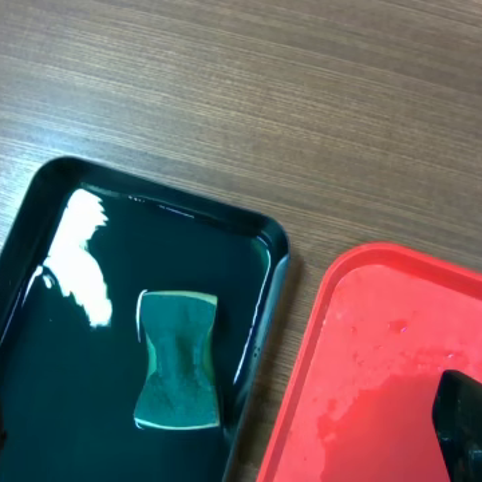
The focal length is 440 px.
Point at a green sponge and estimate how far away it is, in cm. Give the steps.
Location: (178, 400)
Edge pixels: (176, 292), (176, 429)
Apparent size = 429 - 292 = 137 px
True size ≈ 8.7 cm
Distance = focal length * true size / apparent size = 440 * 8.7 / 137 = 27.9 cm
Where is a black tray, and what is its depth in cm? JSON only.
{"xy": [178, 241], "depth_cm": 33.1}
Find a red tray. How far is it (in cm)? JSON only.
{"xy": [413, 316], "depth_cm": 32.0}
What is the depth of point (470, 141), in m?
0.354
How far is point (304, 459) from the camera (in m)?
0.299
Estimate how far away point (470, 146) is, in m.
0.353
